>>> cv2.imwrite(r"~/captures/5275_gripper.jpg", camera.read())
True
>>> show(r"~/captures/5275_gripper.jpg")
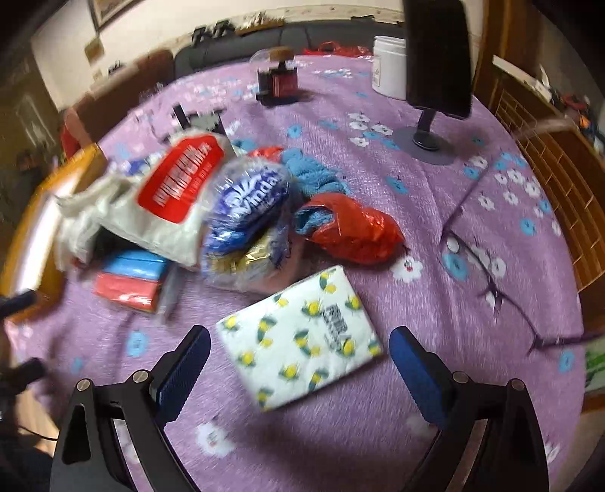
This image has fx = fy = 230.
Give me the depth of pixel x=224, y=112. about 299 millimetres
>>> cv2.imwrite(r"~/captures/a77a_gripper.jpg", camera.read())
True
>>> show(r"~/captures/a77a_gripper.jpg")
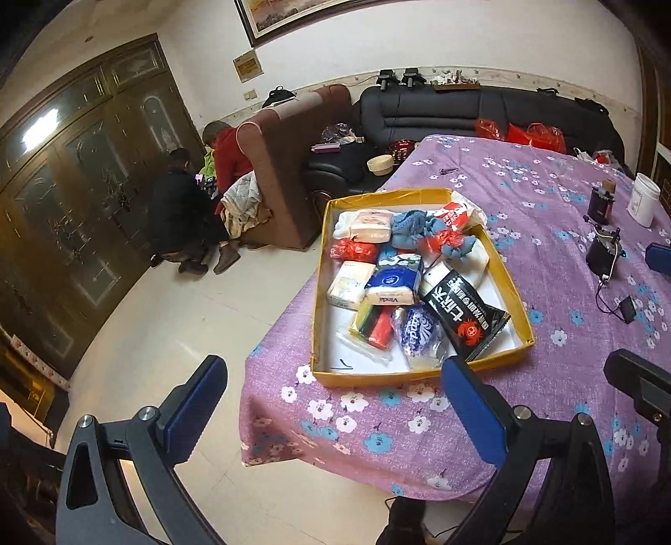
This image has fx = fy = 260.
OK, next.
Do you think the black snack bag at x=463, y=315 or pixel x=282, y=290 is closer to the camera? the black snack bag at x=463, y=315
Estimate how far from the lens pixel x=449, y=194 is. about 398 millimetres
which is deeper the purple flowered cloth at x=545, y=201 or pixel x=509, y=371 the purple flowered cloth at x=545, y=201
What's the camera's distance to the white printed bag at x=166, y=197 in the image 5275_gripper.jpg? about 136 millimetres
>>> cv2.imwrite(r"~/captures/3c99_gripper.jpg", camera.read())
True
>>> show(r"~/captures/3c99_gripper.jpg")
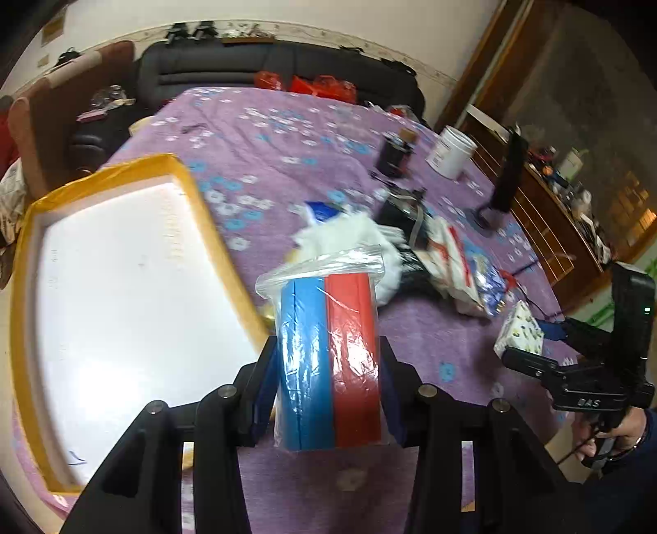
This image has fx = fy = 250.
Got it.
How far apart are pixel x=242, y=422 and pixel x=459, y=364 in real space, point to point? about 260 millimetres
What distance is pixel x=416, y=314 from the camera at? about 270 millimetres
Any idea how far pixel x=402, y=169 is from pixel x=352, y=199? about 140 millimetres
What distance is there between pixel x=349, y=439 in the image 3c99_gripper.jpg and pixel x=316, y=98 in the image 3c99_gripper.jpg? about 753 millimetres
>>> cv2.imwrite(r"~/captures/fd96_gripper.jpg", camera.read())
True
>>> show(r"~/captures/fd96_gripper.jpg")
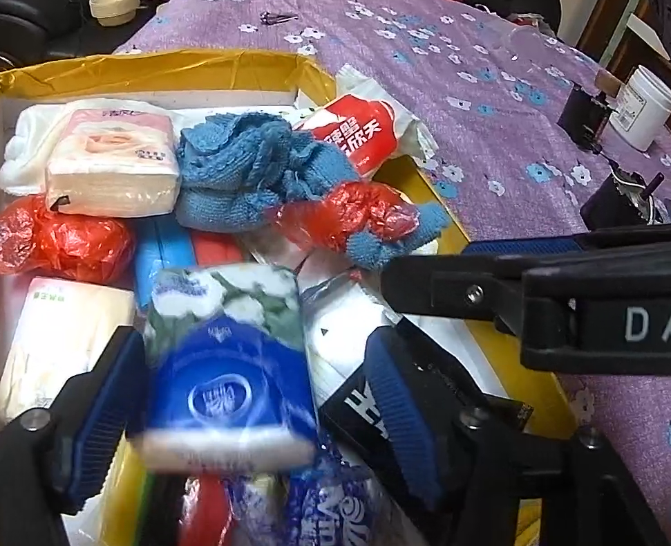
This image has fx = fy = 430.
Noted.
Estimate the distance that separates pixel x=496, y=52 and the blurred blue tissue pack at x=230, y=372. about 597 millimetres
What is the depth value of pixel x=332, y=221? about 174 millimetres
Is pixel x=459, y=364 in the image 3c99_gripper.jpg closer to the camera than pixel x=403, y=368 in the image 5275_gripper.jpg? nope
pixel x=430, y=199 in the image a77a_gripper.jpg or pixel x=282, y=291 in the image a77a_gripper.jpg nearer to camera pixel x=430, y=199 in the image a77a_gripper.jpg
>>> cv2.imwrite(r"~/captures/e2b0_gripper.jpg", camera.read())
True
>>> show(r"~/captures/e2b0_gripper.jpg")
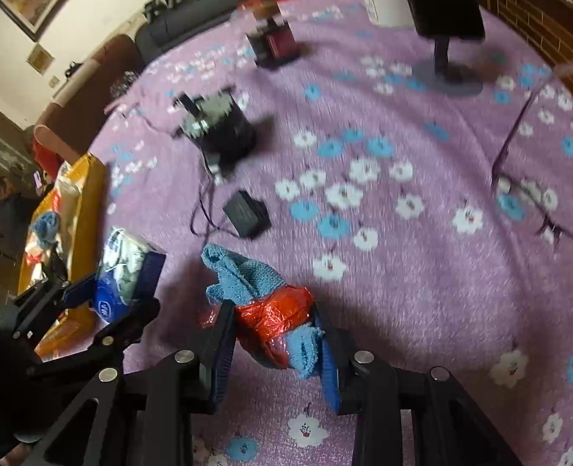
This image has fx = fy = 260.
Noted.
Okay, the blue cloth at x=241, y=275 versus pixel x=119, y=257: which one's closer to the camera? the blue cloth at x=241, y=275
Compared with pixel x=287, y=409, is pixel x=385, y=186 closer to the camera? nope
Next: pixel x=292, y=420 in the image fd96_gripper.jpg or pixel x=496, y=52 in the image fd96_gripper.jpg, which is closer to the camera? pixel x=292, y=420 in the image fd96_gripper.jpg
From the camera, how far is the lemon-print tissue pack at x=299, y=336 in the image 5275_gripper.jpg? about 111 millimetres
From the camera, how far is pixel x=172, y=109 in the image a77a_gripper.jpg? about 2080 millimetres
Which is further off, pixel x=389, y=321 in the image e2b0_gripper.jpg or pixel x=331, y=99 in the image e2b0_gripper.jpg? pixel x=331, y=99 in the image e2b0_gripper.jpg
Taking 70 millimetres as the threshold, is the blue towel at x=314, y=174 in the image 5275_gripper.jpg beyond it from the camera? yep
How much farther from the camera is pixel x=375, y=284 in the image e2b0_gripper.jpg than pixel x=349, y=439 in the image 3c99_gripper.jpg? 67 millimetres
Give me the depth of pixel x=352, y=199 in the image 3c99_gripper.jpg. about 347 millimetres
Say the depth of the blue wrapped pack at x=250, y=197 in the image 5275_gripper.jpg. about 119 millimetres
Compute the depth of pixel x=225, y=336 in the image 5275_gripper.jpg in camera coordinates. about 113 millimetres
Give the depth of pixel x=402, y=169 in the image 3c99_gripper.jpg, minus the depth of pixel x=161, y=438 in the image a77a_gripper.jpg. 351 millimetres
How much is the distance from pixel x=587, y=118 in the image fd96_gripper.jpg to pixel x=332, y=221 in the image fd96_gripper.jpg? about 406 millimetres
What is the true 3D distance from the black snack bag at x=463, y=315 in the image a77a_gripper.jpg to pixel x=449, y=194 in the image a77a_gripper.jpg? about 251 millimetres
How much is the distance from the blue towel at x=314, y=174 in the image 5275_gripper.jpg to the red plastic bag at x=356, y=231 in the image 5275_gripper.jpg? about 55 millimetres
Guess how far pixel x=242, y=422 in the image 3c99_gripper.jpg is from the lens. about 66 millimetres
